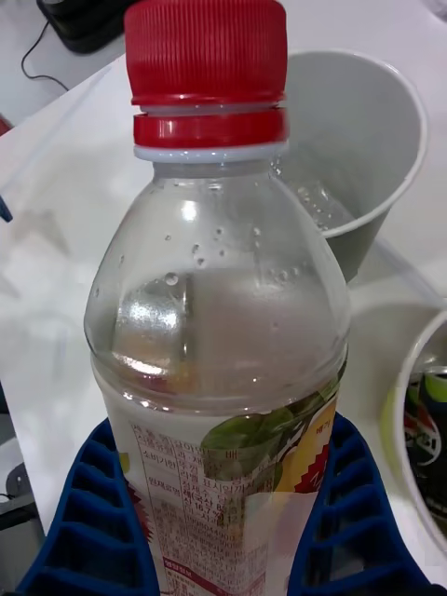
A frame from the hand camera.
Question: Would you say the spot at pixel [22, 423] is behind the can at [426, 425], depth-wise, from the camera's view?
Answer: yes

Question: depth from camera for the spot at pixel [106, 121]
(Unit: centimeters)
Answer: approximately 70.1 cm

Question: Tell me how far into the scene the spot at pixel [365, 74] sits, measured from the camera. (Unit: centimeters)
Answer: approximately 33.4 cm

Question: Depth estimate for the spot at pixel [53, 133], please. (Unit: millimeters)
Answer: approximately 726 mm

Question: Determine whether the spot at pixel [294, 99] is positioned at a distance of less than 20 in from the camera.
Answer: yes

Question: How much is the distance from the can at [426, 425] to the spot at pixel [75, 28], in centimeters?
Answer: approximately 243.7 cm

